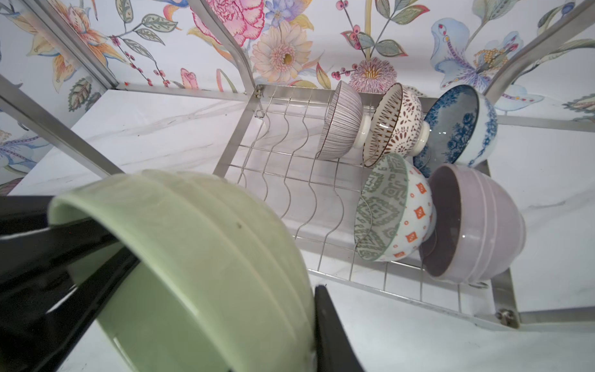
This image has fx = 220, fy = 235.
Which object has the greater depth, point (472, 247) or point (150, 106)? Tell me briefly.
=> Point (150, 106), I'd say.
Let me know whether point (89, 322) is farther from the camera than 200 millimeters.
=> no
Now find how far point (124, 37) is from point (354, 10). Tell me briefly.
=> approx 532 millimeters
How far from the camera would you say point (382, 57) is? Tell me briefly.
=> That's 399 millimeters.
